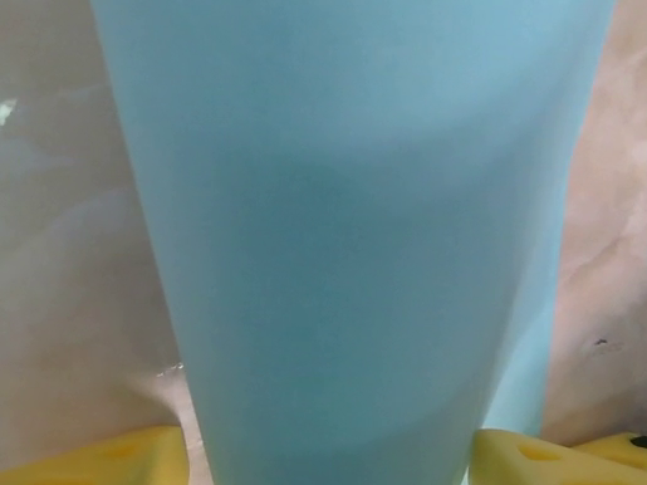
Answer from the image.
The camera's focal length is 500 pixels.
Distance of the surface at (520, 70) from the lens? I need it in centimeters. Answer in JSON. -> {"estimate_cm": 8.3}
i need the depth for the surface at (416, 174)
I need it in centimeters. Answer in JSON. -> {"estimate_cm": 8.0}
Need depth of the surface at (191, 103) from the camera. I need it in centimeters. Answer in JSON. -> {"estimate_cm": 6.6}
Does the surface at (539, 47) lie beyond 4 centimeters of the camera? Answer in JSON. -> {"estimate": true}
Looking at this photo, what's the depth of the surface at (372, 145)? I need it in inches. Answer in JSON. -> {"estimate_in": 3.0}
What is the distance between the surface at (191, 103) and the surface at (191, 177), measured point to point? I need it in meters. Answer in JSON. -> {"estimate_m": 0.010}
